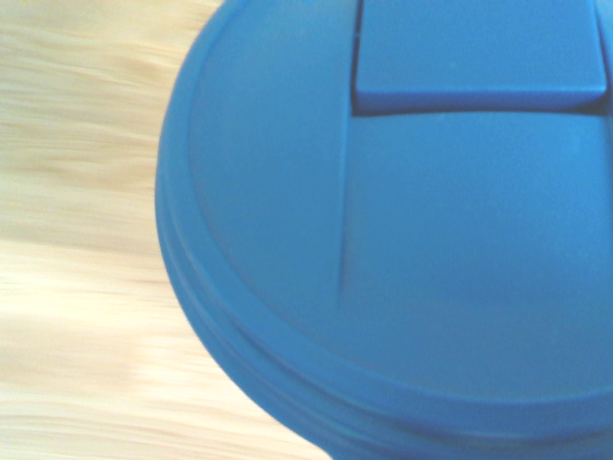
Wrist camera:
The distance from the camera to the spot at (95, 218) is 434 mm.
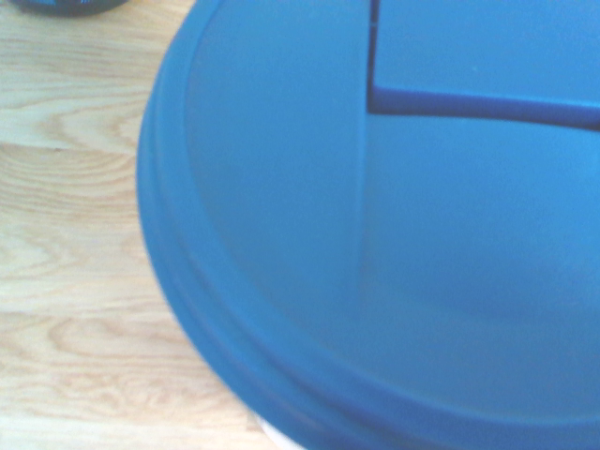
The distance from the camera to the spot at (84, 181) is 327 mm.
